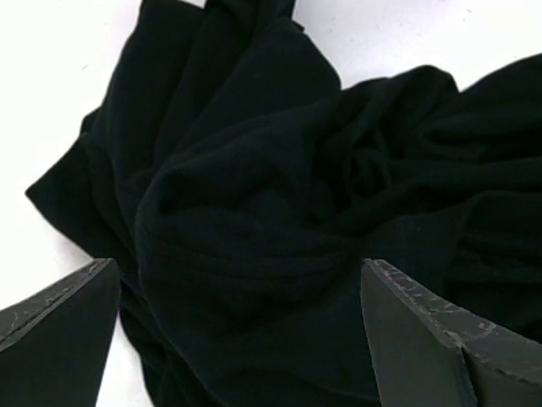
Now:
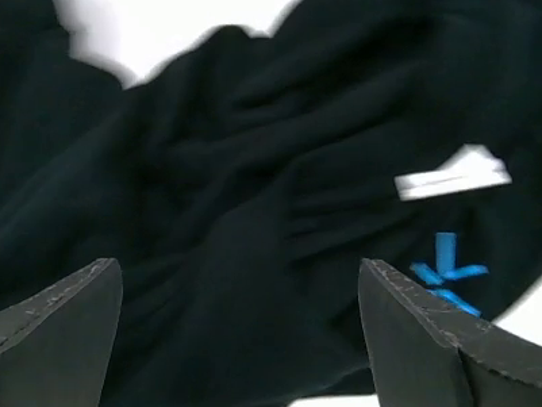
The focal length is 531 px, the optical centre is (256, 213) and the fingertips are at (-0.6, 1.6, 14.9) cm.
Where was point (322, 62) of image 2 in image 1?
[516, 127]
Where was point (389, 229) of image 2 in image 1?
out of view
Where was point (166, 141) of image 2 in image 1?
[353, 143]
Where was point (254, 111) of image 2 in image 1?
[440, 147]
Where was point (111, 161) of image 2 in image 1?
[306, 139]
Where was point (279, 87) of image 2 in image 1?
[469, 134]
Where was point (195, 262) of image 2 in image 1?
[360, 248]
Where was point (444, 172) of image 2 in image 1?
out of view
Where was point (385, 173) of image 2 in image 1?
out of view
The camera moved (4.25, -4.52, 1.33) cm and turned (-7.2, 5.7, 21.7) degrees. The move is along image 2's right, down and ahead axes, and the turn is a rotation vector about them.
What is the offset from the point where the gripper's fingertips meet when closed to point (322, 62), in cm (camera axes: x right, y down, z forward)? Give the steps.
In image 1: (516, 127)
Lens distortion: small
Without the rotation = (516, 127) rotated by (7.2, -5.7, -21.7) degrees = (401, -18)
Parallax in y = -18 - 62 = -80 px
Pixels from centre = -18 - 213 = -231 px
Depth = (focal length × move down - pixels from centre × move ahead) / parallax = (531 × (-4.52) - (-231) × 1.33) / (-80) = (-2400.12 - (-307.23)) / (-80) = -2092.89 / (-80) = 26.2 cm
Right of the camera = (x - centre x) × depth / focal length = (322 - 256) × 26.2 / 531 = 3.3 cm
Down from the camera = (y - centre y) × depth / focal length = (62 - 213) × 26.2 / 531 = -7.5 cm
From the fingertips = (right, down, depth) - fingertips = (3.3, -7.5, 26.2) - (-0.6, 1.6, 14.9) = (3.9, -9.1, 11.3) cm
Would closing now pinch that exact spot? no
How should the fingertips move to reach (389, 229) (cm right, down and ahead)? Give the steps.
In image 1: out of view, so can't triangulate
Depth by eye ≈ 21.2 cm
Right of the camera = (x - centre x) × depth / focal length = (389 - 256) × 21.2 / 531 = 5.3 cm
Down from the camera = (y - centre y) × depth / focal length = (229 - 213) × 21.2 / 531 = 0.6 cm
From the fingertips = (right, down, depth) - fingertips = (5.3, 0.6, 21.2) - (-0.6, 1.6, 14.9) = (5.9, -1.0, 6.3) cm
Would closing now pinch that exact spot? no
